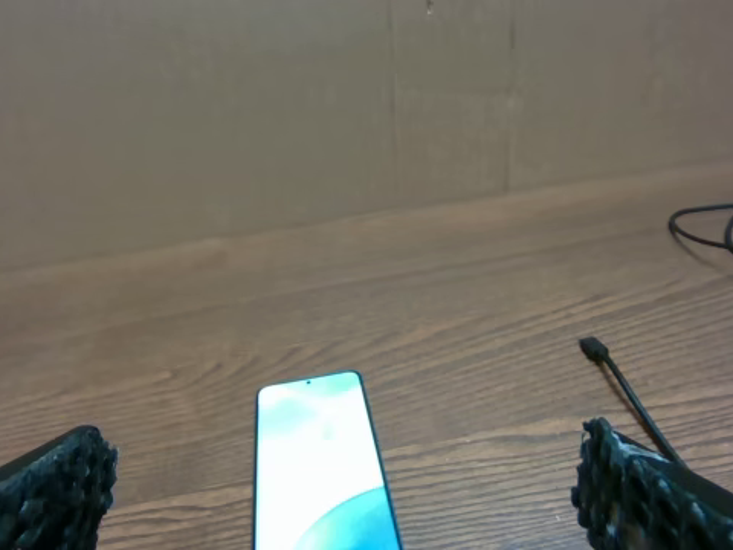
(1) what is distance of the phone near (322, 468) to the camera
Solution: Approximately 28.9 cm.
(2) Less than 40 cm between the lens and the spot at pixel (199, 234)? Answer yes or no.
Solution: No.
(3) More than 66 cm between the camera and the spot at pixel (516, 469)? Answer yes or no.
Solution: No.
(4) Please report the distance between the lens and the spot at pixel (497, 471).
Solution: Approximately 28.7 cm.
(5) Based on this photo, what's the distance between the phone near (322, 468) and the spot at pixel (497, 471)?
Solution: Approximately 10.1 cm.
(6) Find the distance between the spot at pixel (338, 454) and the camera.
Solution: Approximately 29.7 cm.
